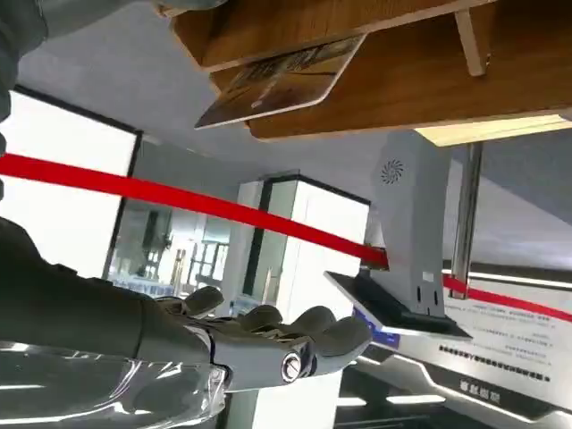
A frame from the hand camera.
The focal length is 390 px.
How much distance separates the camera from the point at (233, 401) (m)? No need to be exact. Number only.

3.6

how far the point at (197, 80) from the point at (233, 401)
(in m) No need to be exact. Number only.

2.9

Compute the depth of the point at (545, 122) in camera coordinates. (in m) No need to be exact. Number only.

0.4

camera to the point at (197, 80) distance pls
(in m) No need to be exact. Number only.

2.1

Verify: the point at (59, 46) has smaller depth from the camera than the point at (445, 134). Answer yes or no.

No

